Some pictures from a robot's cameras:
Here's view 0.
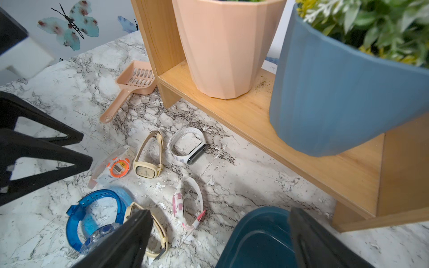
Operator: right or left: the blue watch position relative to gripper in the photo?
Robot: left
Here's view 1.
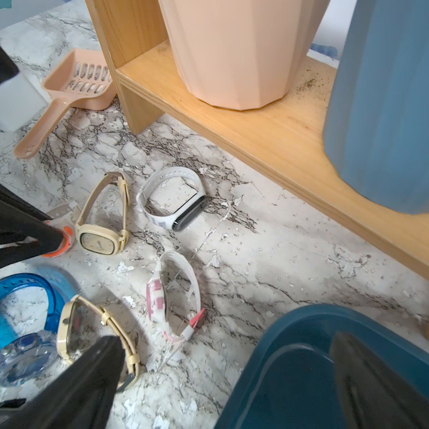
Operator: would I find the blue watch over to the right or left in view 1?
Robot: left
